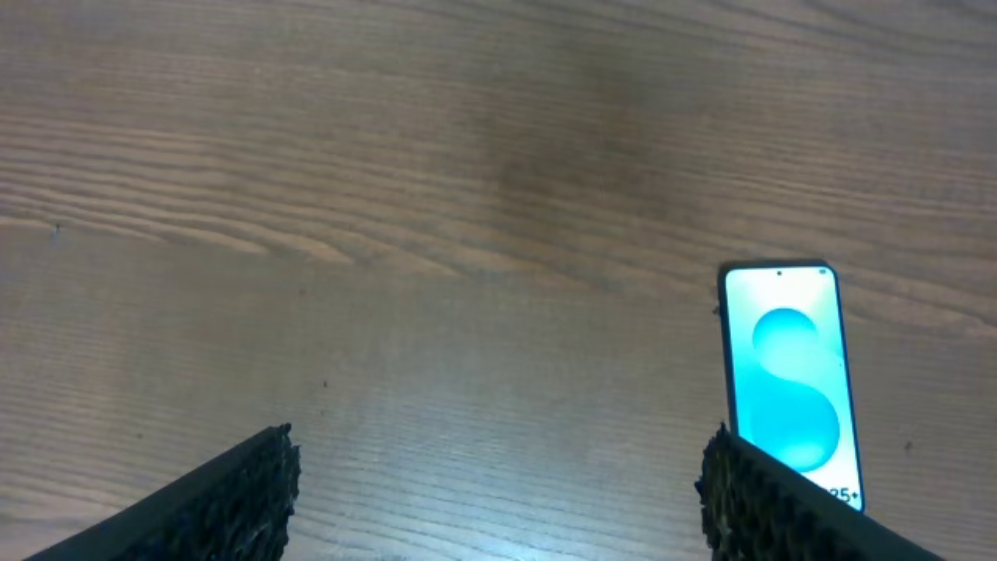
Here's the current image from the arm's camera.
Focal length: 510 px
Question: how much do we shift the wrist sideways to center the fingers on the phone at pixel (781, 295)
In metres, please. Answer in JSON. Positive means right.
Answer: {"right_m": 0.181}

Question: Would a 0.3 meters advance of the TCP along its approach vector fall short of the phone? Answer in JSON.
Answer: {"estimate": false}

